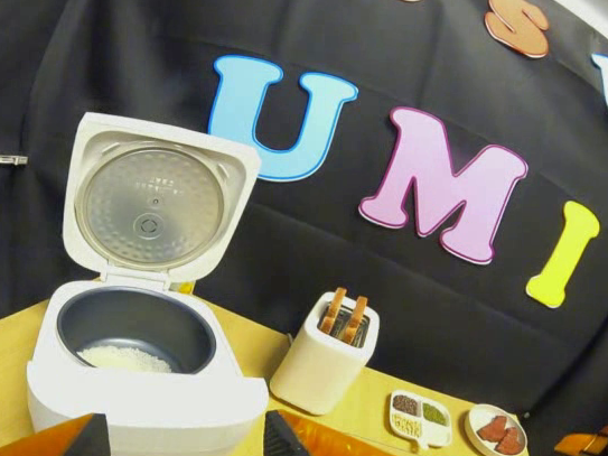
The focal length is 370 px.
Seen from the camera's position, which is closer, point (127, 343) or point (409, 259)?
point (127, 343)

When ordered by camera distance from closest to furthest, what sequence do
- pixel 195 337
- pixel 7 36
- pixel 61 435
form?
1. pixel 61 435
2. pixel 195 337
3. pixel 7 36

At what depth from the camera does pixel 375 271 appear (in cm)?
81.6

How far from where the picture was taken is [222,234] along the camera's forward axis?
1.640 ft

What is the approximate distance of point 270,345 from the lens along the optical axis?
72.1cm

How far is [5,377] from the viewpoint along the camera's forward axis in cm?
32.9

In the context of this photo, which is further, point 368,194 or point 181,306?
point 368,194

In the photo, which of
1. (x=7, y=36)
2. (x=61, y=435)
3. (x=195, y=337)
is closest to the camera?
(x=61, y=435)

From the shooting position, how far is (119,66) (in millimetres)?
736

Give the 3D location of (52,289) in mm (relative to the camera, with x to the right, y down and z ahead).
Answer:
(-724, 201, 839)

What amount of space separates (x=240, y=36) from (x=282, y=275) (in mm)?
659

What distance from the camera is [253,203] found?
82.7 centimetres

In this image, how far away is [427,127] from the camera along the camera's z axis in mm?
750

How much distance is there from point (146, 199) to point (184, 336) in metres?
0.220

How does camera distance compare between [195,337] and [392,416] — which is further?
[392,416]

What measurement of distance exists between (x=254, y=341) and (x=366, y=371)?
0.268 metres

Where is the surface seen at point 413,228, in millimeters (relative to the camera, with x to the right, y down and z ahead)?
(253, -4, 792)

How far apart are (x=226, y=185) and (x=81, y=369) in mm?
309

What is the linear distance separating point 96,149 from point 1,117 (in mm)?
608

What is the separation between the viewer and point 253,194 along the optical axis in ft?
2.703

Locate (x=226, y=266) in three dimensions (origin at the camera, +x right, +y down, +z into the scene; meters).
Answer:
(-0.188, 0.106, 0.858)

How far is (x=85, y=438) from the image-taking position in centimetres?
9.3

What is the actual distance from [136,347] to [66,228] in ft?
0.761
